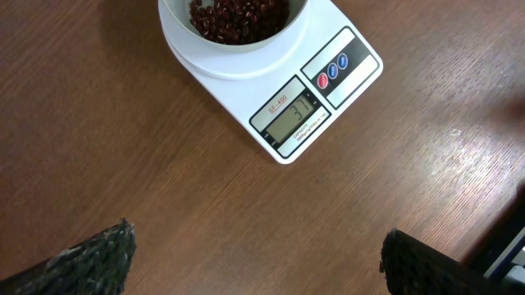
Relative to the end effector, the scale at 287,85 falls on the right.
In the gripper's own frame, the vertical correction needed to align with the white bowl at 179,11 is 8 centimetres up.
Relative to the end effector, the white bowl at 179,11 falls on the left.
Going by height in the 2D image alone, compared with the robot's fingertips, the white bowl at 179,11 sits higher.
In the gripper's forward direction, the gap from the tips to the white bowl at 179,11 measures 18 centimetres.
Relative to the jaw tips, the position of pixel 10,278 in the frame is lower.
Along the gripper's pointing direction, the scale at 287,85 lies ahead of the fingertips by 20 centimetres.
